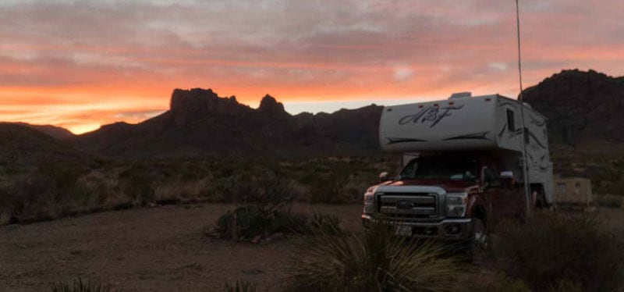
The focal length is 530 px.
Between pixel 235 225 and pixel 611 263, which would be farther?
pixel 235 225

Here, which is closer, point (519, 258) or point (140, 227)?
point (519, 258)

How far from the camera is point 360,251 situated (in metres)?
6.23

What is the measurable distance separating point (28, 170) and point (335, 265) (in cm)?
3017

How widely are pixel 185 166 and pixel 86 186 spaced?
739 inches

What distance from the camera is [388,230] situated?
20.8 feet

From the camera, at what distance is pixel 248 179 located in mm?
19125

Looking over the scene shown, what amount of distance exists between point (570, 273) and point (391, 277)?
2136 mm

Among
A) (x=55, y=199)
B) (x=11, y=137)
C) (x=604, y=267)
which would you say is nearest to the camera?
(x=604, y=267)

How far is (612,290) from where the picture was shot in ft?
19.9

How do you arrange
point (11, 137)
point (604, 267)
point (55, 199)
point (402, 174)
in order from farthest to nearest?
point (11, 137)
point (55, 199)
point (402, 174)
point (604, 267)

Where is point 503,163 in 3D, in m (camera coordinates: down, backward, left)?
(0.41, -12.16, -4.42)

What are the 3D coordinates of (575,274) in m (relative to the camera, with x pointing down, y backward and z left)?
(1.47, -6.03, -3.01)

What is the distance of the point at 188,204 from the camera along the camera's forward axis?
18344 millimetres

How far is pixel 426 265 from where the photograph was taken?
6.19 meters

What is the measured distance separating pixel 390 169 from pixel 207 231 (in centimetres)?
2760

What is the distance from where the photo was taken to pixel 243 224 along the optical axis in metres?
11.6

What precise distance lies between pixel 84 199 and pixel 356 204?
9330mm

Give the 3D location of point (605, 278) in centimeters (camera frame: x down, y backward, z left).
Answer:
(153, -608, -339)

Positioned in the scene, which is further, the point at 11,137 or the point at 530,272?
the point at 11,137

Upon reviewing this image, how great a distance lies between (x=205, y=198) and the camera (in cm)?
1944

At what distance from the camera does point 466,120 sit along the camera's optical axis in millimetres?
10703

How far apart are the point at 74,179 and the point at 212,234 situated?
9.02 m
